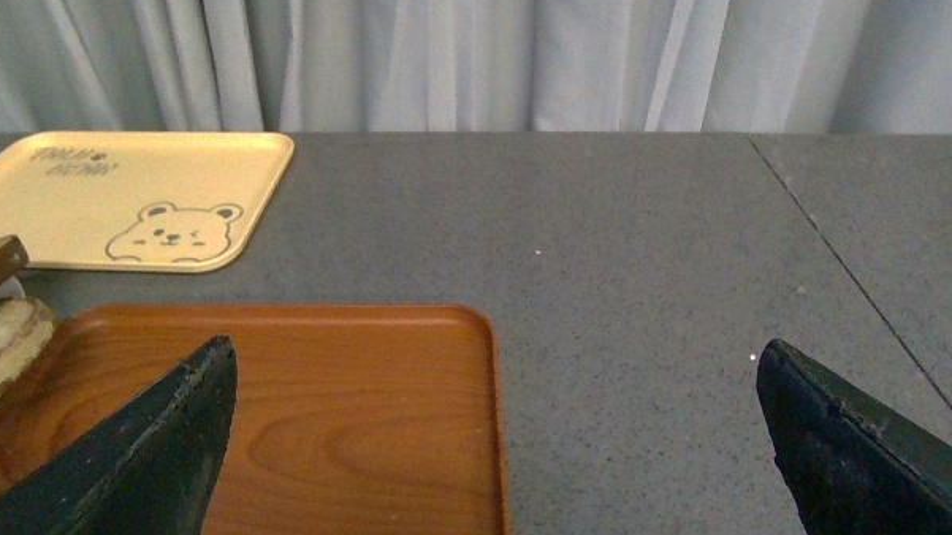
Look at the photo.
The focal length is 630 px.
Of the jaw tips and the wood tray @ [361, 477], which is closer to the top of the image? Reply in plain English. The jaw tips are closer to the top edge than the wood tray @ [361, 477].
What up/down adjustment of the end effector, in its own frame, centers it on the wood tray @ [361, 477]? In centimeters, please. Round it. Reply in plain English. In gripper coordinates, the vertical correction needed to align with the wood tray @ [361, 477] is 23 centimeters down.
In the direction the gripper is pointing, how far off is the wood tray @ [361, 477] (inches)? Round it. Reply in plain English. The wood tray @ [361, 477] lies ahead of the gripper tips, along the gripper axis, by 6 inches.
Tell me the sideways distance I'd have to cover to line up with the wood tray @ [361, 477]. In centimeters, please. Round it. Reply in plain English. The off-center distance of the wood tray @ [361, 477] from the gripper centerline is 5 centimeters to the left.
